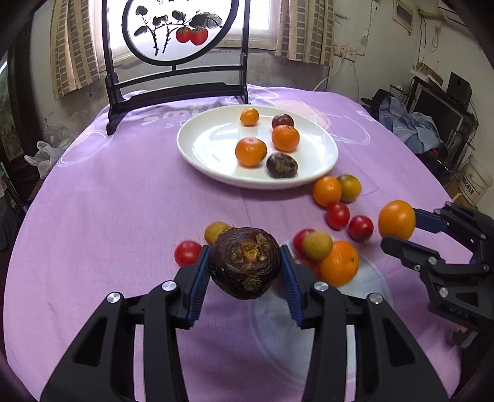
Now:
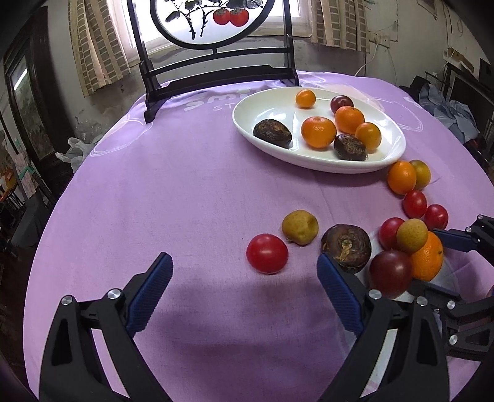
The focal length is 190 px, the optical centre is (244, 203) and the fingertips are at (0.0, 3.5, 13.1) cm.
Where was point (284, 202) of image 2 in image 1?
[210, 213]
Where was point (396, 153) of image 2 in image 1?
[324, 169]
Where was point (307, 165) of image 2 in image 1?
[233, 183]
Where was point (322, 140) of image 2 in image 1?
[252, 159]
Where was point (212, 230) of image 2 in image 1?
[151, 236]
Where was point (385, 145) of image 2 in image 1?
[316, 161]
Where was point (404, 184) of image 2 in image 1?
[327, 197]
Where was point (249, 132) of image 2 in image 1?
[188, 152]
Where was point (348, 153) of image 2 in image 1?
[277, 171]
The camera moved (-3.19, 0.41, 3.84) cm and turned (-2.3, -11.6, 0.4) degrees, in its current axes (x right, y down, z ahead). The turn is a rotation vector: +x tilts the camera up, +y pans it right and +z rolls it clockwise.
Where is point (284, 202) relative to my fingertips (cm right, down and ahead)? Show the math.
Match in image 1: (210, 213)
Lens distortion: small
Corrected for the turn = (210, 213) rotated by (2.3, 11.6, -0.4) degrees = (249, 205)
Shift in x = 249 − 284 = -35 px
Pixels from centre = 249 − 244 = 5 px
Depth = (focal length × move right − pixels from centre × move ahead) / shift = (190 × (-3.19) − 5 × 3.84) / (-35) = (-606.1 − 19.2) / (-35) = -625.3 / (-35) = 17.9 cm
Right of the camera = (x − centre x) × depth / focal length = (284 − 244) × 17.9 / 190 = 3.8 cm
Down from the camera = (y − centre y) × depth / focal length = (202 − 203) × 17.9 / 190 = -0.1 cm
From the fingertips = (right, down, depth) − fingertips = (3.8, -0.1, 17.9) − (0.0, 3.5, 13.1) = (3.8, -3.6, 4.8) cm
Would closing now pinch that exact spot? no
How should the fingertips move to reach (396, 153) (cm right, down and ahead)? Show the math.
Match in image 1: (324, 169)
Lens distortion: too large to triangulate
Estimated depth ≈ 16.3 cm
Right of the camera ≈ 17.7 cm
Down from the camera ≈ -5.9 cm
From the fingertips = (right, down, depth) − fingertips = (17.7, -5.9, 16.3) − (0.0, 3.5, 13.1) = (17.7, -9.4, 3.2) cm
Would closing now pinch that exact spot? no
